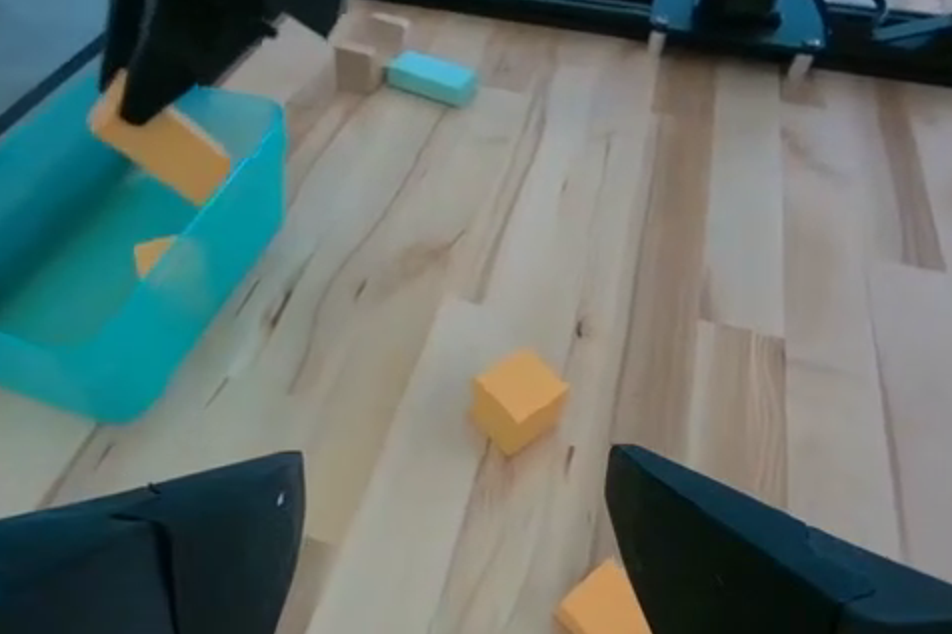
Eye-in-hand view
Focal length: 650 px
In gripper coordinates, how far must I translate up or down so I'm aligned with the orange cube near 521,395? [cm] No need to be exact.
Down 5 cm
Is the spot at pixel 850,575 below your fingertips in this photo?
Yes
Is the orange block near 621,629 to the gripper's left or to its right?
Right
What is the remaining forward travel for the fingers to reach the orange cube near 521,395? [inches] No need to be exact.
About 6 in
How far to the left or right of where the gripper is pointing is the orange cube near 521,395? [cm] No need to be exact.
Right 4 cm
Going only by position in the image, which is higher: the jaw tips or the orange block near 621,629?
The jaw tips
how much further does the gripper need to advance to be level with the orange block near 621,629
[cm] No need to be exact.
About 9 cm
